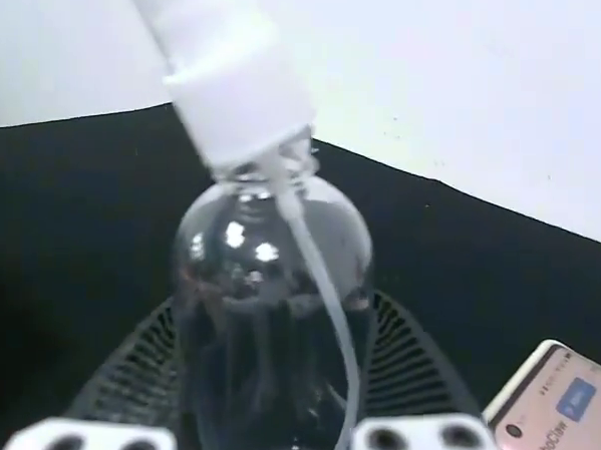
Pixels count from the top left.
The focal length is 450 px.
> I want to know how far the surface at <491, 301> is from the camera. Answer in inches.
9.5in
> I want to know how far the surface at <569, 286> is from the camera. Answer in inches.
10.0in
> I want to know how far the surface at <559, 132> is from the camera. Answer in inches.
13.1in
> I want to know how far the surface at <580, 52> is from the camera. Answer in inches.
12.1in
